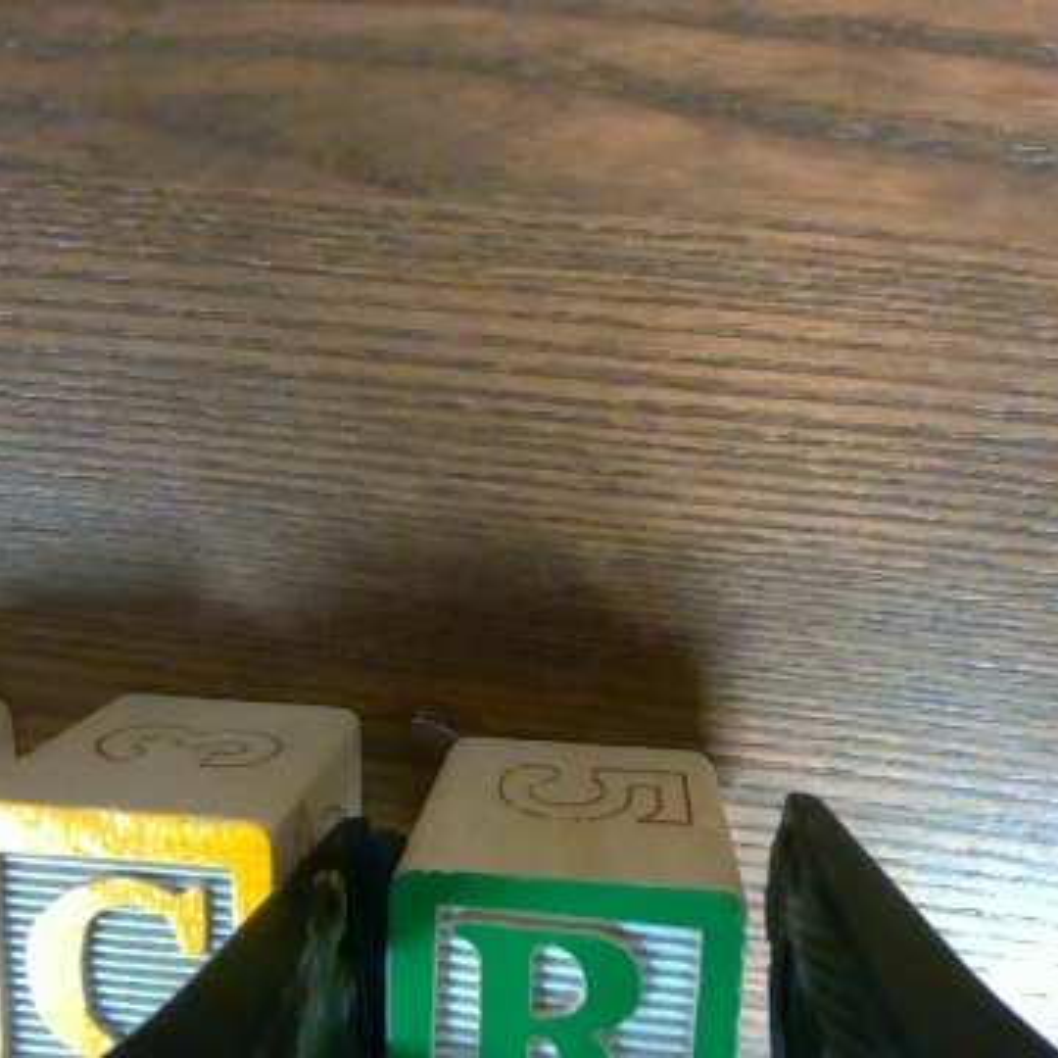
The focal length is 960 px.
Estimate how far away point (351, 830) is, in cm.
8.6
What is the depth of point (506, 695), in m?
0.11
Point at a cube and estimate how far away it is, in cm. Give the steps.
Position in the image: (568, 909)
Edge pixels: (392, 897), (742, 897)
Size in the image = 742 - 392 = 350 px
Real size ≈ 2.8 cm
Distance = focal length × real size / size in the image = 960 × 2.8 / 350 = 7.7 cm
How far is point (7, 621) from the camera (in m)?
0.11
